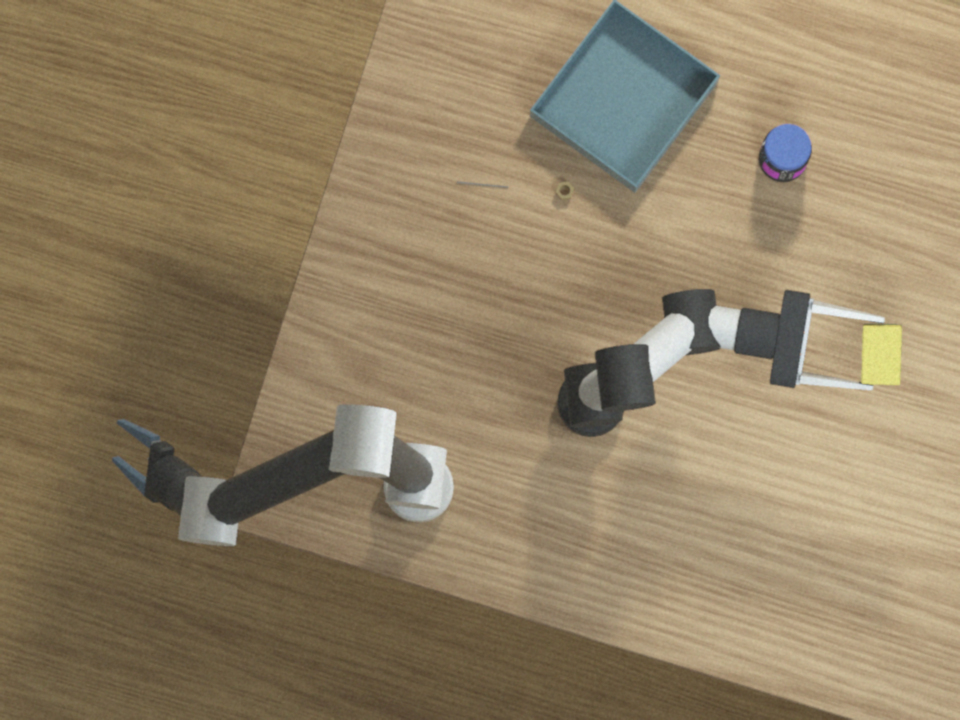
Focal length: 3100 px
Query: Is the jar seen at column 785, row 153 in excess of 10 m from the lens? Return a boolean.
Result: false
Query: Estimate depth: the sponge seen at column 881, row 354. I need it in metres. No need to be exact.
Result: 4.7
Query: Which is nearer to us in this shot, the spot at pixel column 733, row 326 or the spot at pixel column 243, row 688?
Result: spot at pixel column 733, row 326
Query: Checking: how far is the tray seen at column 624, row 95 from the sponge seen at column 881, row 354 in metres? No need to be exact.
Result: 0.6
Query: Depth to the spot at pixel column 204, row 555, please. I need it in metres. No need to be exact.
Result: 5.7
